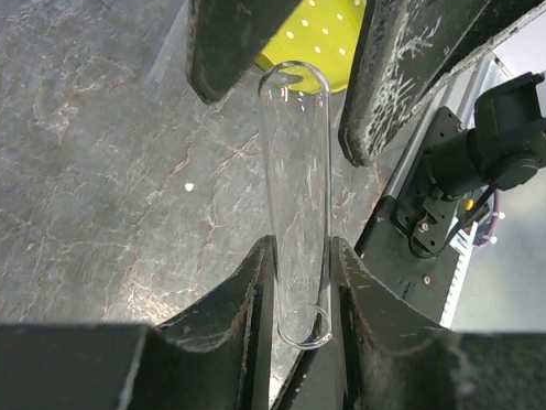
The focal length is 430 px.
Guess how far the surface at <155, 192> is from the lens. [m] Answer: 0.326 m
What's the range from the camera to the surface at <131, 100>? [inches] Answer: 13.3 in
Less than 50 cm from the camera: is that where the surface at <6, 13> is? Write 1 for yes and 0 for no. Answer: 1
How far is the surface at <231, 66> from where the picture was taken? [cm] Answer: 12.9 cm
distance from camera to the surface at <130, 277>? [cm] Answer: 30.1 cm
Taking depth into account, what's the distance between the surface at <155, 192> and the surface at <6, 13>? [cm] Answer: 16.0 cm
